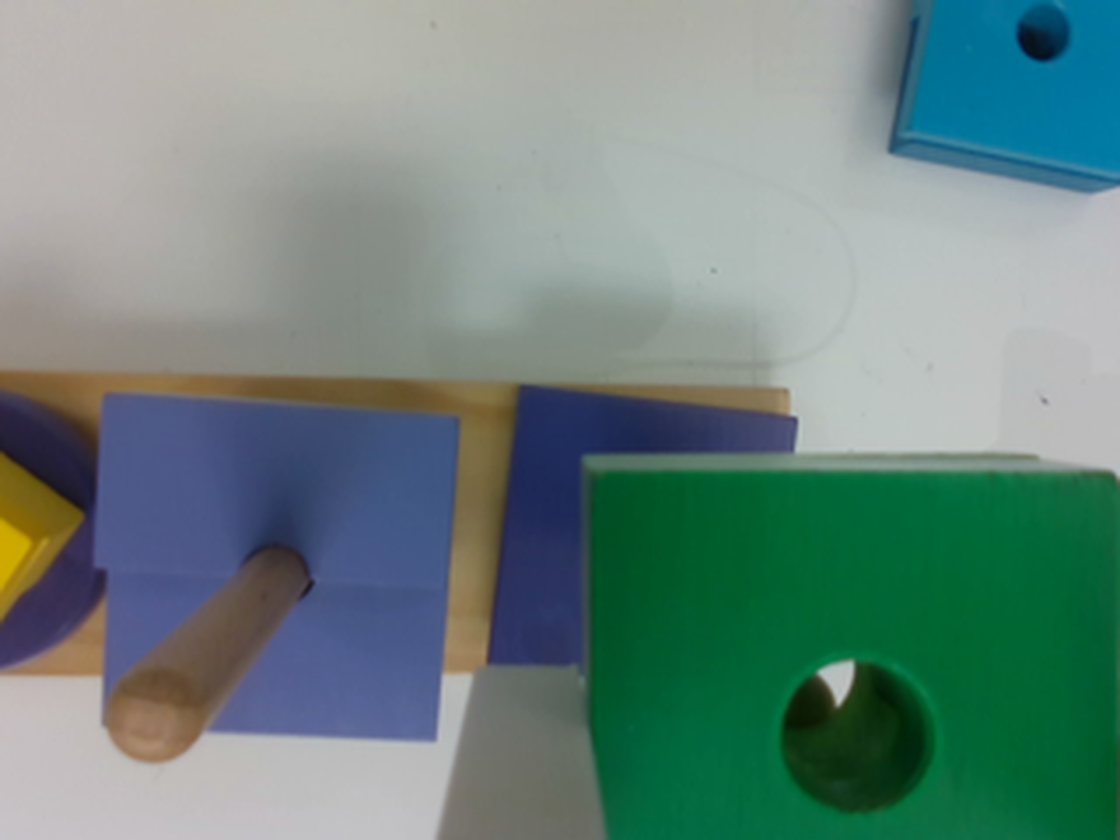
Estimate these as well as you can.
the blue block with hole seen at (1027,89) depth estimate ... 31 centimeters
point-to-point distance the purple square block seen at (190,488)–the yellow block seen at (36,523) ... 5 centimeters
